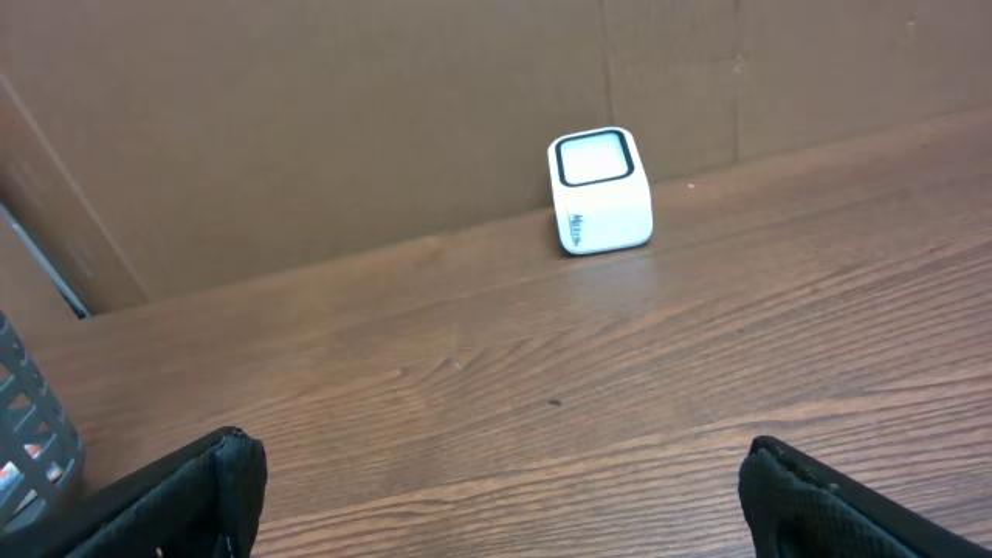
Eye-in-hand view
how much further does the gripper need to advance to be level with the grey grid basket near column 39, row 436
155 millimeters
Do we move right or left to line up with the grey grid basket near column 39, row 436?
left
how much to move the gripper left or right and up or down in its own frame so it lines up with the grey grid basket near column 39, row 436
left by 274 millimeters, then down by 144 millimeters
